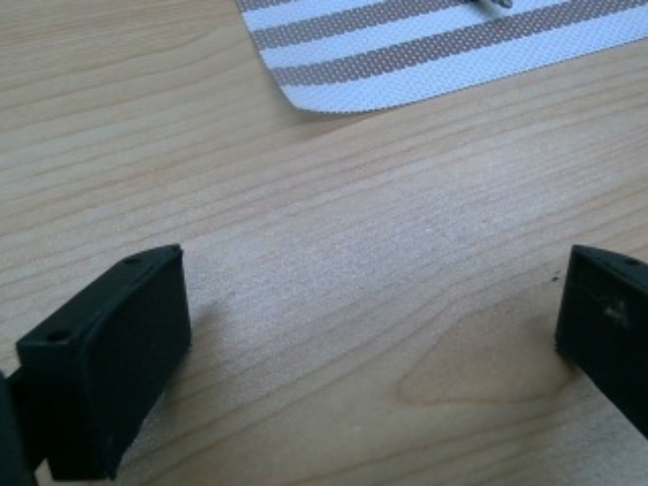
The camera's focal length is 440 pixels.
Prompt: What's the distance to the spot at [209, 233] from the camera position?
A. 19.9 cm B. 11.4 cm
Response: B.

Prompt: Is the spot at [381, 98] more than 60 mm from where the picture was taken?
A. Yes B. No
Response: A.

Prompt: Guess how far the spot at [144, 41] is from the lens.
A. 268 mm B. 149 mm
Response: B.

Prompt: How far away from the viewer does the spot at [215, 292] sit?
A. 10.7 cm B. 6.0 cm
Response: A.

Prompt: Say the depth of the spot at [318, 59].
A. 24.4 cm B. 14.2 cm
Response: B.

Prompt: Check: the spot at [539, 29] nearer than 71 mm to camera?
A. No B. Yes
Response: A.

